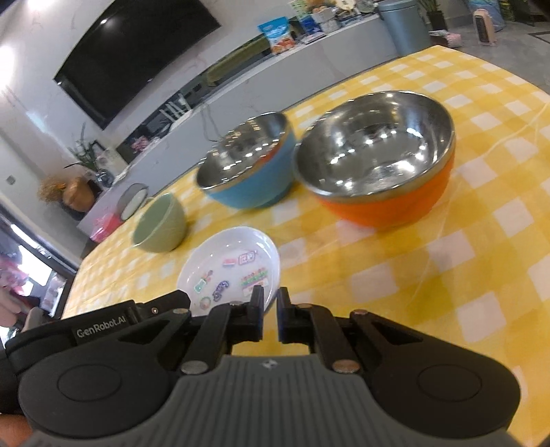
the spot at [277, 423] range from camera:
0.04 m
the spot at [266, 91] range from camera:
1.39 m
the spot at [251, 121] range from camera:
0.30 m
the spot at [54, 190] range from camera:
1.78 m
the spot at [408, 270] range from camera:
0.17 m
